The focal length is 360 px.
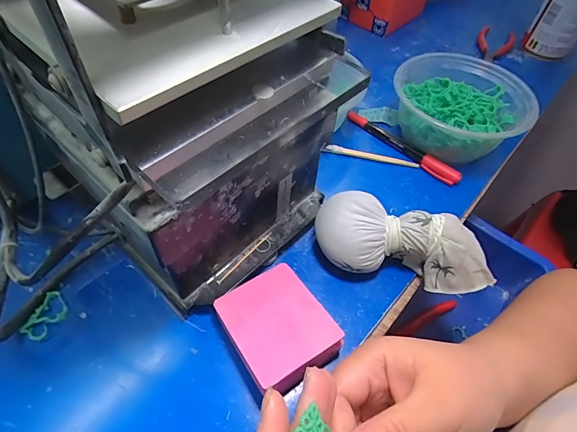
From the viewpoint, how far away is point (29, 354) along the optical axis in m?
0.25

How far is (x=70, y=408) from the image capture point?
0.23 meters

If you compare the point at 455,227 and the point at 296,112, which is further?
the point at 455,227

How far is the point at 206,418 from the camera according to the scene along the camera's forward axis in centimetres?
23.2

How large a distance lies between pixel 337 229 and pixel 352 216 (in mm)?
15

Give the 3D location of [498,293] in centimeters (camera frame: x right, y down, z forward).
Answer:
(26.4, 9.7, 45.2)

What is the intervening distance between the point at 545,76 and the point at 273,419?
2.071ft

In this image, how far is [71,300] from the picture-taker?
274 millimetres

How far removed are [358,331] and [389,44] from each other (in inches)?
16.74

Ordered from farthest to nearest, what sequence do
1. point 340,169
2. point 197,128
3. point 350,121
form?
point 350,121
point 340,169
point 197,128

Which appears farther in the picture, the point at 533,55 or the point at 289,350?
the point at 533,55

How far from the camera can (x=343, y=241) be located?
0.27 metres

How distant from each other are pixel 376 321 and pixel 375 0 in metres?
0.45

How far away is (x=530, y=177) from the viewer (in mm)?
954

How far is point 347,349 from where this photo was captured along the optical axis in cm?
26.4

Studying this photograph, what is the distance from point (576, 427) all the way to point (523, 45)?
1.751 ft

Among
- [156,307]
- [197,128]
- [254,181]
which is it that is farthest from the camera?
[156,307]

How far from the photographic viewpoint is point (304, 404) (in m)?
0.16

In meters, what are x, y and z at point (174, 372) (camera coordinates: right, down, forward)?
(-0.078, 0.108, 0.248)

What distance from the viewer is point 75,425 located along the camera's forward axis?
22.5 centimetres

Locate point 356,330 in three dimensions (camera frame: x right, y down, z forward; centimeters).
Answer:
(5.1, 8.6, 27.2)

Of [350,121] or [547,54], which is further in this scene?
[547,54]

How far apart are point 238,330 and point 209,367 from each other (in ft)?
0.12
